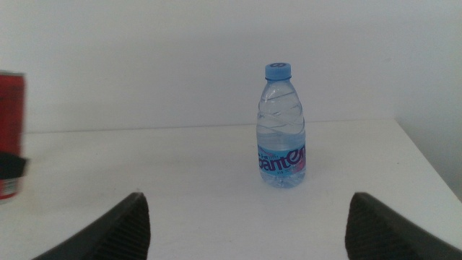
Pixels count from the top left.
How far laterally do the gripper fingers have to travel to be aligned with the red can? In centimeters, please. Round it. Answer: 25 cm left or so.
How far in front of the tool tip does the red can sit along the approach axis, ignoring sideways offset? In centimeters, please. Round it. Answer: The red can is 26 cm ahead.
